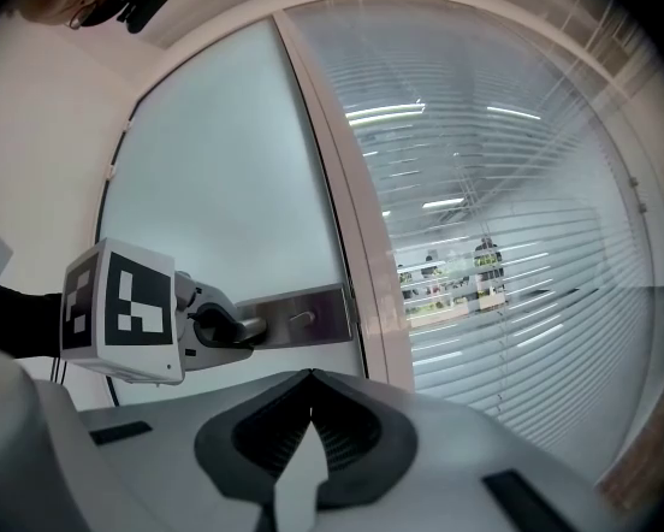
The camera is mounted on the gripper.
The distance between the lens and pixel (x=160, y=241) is 308 millimeters.
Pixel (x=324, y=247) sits 256 millimeters from the camera.
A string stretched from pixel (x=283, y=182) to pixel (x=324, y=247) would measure 130 millimeters.
